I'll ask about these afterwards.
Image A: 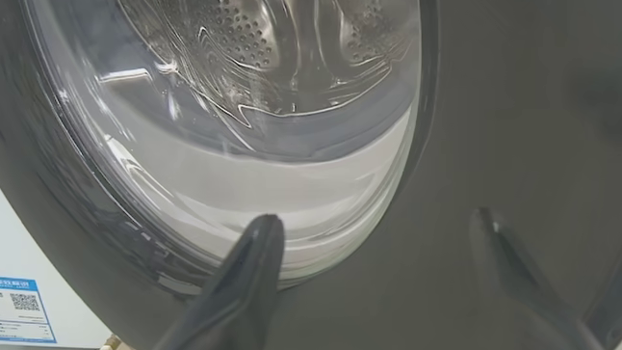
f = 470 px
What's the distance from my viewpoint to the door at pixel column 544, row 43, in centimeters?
13.3

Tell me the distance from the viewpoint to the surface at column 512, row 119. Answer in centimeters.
14.7

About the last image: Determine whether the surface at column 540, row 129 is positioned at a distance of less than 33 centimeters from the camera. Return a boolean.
True

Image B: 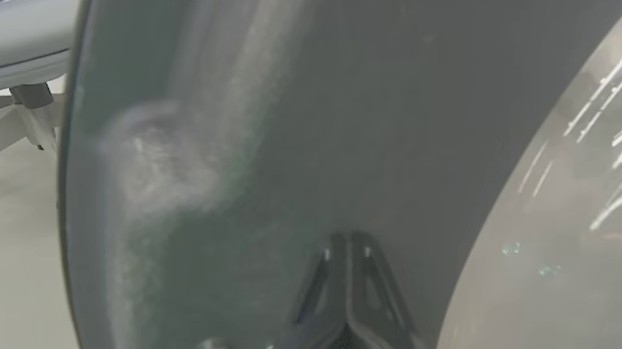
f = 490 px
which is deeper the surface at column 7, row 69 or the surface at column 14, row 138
surface at column 14, row 138

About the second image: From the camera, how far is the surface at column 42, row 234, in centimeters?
102.0

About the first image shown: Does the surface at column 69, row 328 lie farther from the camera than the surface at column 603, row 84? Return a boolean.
True

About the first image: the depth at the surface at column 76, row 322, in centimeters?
57.2

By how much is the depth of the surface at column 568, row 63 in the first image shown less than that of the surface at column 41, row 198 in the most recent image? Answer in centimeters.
99.2

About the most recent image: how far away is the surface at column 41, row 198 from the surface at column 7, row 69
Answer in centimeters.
30.4

